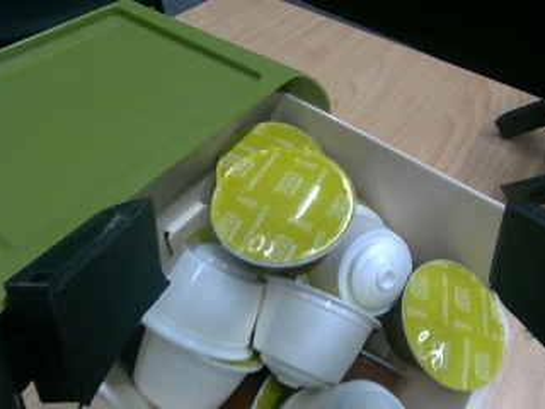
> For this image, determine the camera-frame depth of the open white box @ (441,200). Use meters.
around 0.155 meters
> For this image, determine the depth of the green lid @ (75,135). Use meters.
around 0.141 meters
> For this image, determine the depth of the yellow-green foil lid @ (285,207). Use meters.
around 0.132 meters
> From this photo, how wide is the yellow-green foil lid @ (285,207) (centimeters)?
around 5.1 centimeters
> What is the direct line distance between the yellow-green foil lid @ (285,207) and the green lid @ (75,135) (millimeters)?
around 86 millimeters
